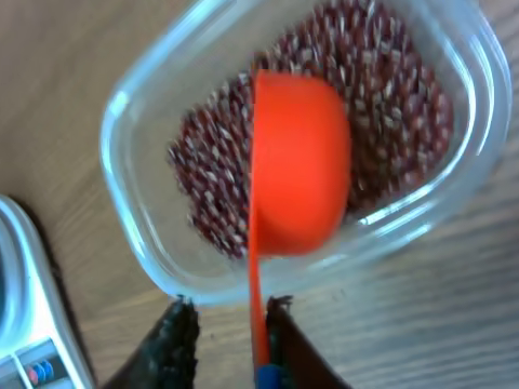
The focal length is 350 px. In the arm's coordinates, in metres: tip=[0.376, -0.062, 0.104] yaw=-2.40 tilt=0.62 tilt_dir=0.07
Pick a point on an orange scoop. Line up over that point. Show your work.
Orange scoop: pixel (295, 190)
Spot straight below the gripper: (335, 246)
Gap right in the picture: about 0.008 m (measured parallel to the ground, though from here the point appears left of the landing spot)
Gap up in the picture: about 0.035 m
Picture right, in the arm's axes = (cos(yaw), sin(yaw)) = (cos(-2.40), sin(-2.40)) = (-0.737, -0.675)
Picture up, in the arm's axes = (-sin(yaw), cos(yaw)) = (0.675, -0.737)
Move = gap right * picture right + gap up * picture up = 0.008 * (-0.737, -0.675) + 0.035 * (0.675, -0.737) = (0.018, -0.031) m
Target = tip + move = (0.376, -0.062) + (0.018, -0.031) = (0.394, -0.093) m
Length of the move = sqrt(0.018^2 + (-0.031)^2) = 0.036 m
Lined up to begin with (within 0.02 m)? 0.036 >= 0.02, so no
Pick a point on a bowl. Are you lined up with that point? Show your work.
Bowl: pixel (226, 28)
Spot straight below the gripper: (335, 246)
Gap right in the picture: about -0.034 m
Gap up in the picture: about 0.103 m
Picture right, in the arm's axes = (cos(yaw), sin(yaw)) = (cos(-2.40), sin(-2.40)) = (-0.737, -0.675)
Picture up, in the arm's axes = (-sin(yaw), cos(yaw)) = (0.675, -0.737)
Move = gap right * picture right + gap up * picture up = -0.034 * (-0.737, -0.675) + 0.103 * (0.675, -0.737) = (0.095, -0.053) m
Target = tip + move = (0.376, -0.062) + (0.095, -0.053) = (0.471, -0.115) m
Length of the move = sqrt(0.095^2 + (-0.053)^2) = 0.109 m
Lined up (within 0.02 m)? 0.109 >= 0.02, so no
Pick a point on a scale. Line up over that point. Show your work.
Scale: pixel (28, 358)
Spot straight below the gripper: (335, 246)
Gap right in the picture: about -0.274 m
Gap up in the picture: about -0.132 m
Picture right, in the arm's axes = (cos(yaw), sin(yaw)) = (cos(-2.40), sin(-2.40)) = (-0.737, -0.675)
Picture up, in the arm's axes = (-sin(yaw), cos(yaw)) = (0.675, -0.737)
Move = gap right * picture right + gap up * picture up = -0.274 * (-0.737, -0.675) + (-0.132) * (0.675, -0.737) = (0.113, 0.282) m
Target = tip + move = (0.376, -0.062) + (0.113, 0.282) = (0.489, 0.220) m
Length of the move = sqrt(0.113^2 + 0.282^2) = 0.304 m
Lined up to begin with (within 0.02 m)? 0.304 >= 0.02, so no
